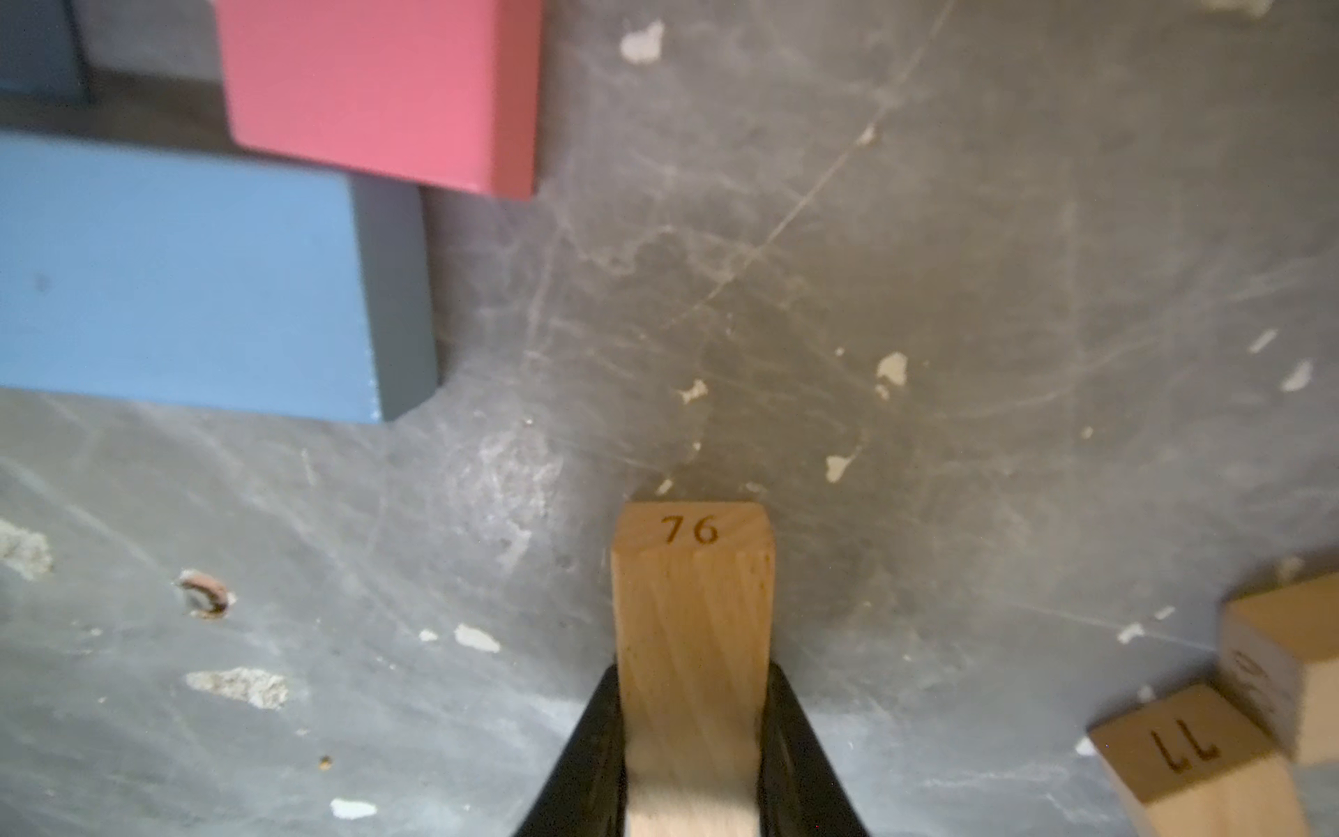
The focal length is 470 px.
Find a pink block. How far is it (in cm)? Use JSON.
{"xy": [397, 88], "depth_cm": 4.8}
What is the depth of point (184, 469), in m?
0.078
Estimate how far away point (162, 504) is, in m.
0.080
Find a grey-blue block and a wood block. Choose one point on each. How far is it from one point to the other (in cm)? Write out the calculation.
Grey-blue block: pixel (202, 280), depth ≈ 5.4 cm
Wood block: pixel (685, 774), depth ≈ 7.9 cm
Difference across the image ≈ 8.9 cm
Depth difference = 7.9 − 5.4 = 2.5 cm
Total distance = √(difference across the image² + depth difference²) = √(8.9² + 2.5²) = 9.2 cm
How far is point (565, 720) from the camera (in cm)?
9.7
